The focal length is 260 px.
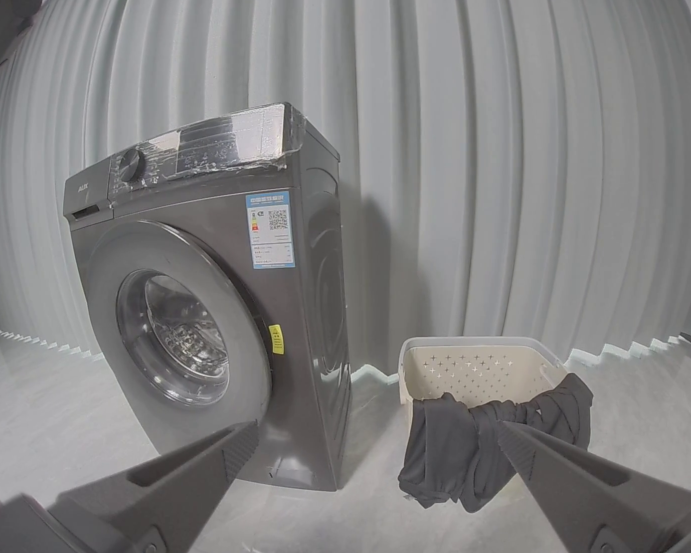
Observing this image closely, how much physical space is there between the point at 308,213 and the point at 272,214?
7.3 centimetres

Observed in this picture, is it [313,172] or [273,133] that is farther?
[313,172]

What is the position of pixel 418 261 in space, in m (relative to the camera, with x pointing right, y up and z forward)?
(0.272, 0.058, 0.957)

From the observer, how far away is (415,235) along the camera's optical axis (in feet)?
2.972

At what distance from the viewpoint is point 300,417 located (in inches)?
18.08

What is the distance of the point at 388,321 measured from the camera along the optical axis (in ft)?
3.052

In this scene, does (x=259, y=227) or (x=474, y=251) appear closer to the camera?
(x=259, y=227)

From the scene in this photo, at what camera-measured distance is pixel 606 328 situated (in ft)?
2.725

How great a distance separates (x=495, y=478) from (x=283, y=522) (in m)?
0.502

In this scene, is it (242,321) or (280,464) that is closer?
(242,321)

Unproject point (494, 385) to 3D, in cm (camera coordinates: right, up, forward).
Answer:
(41.6, -30.6, 62.1)

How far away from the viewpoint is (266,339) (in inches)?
16.48

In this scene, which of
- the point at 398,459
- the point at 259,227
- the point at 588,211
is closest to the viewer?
the point at 259,227

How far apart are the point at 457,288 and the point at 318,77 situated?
86.6cm

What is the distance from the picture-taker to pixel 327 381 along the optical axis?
1.680 feet

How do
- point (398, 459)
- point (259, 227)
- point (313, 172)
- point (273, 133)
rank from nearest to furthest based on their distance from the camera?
point (273, 133) → point (259, 227) → point (313, 172) → point (398, 459)

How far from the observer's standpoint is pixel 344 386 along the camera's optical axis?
28.35 inches

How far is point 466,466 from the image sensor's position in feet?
1.274

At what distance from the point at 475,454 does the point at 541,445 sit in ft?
1.462

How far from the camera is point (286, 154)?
0.332m

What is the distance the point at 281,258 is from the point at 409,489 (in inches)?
21.04

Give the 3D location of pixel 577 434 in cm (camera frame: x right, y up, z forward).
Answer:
(41.6, -28.4, 30.7)

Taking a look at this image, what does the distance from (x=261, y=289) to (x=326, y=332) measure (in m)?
0.184
